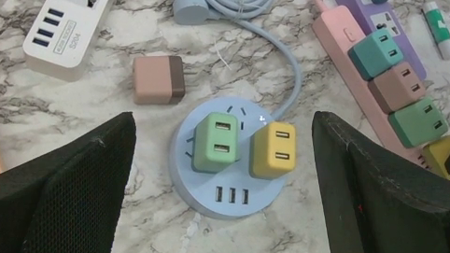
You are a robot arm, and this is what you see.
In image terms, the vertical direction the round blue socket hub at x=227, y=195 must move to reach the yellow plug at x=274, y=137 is up.
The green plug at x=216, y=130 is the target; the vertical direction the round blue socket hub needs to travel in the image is up.
